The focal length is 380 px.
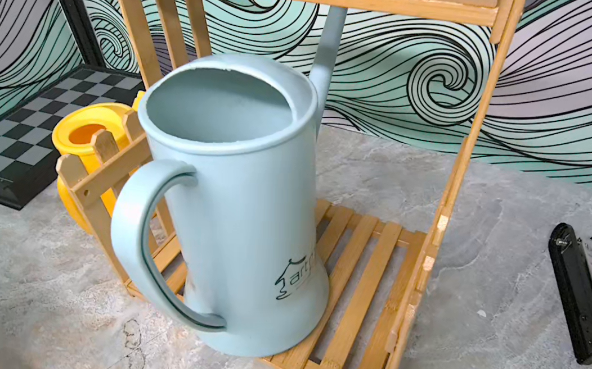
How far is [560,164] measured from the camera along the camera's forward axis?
1.806ft

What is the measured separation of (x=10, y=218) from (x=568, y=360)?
0.660 m

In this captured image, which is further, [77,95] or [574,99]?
[77,95]

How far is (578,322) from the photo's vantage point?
1.177 ft

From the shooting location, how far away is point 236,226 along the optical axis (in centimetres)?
24.5

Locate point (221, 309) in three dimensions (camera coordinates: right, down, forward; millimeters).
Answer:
(-61, 96, 298)

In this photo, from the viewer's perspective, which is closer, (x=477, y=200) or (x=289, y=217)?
(x=289, y=217)

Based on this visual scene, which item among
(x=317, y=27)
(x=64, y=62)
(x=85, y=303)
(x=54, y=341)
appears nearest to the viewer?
(x=54, y=341)

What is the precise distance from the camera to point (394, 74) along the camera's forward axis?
0.592 metres

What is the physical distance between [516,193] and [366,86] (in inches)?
10.22

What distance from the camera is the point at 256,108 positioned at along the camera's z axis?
27.0cm

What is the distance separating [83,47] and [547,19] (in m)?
0.823

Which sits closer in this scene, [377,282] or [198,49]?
[377,282]

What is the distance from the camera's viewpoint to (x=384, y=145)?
0.584m

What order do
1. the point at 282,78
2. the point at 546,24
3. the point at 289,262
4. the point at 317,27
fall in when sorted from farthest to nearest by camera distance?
the point at 317,27, the point at 546,24, the point at 289,262, the point at 282,78

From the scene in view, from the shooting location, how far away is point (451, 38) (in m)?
0.539

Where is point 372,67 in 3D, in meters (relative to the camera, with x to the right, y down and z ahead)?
(0.113, -0.160, 0.602)

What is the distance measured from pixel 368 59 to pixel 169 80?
39.8cm

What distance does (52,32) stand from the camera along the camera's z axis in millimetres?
769

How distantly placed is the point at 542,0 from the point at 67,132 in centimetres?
56.5

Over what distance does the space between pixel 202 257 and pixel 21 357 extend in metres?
0.249

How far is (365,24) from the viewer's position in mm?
577

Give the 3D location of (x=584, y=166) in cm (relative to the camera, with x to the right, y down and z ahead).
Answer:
(39.1, -1.9, 53.9)
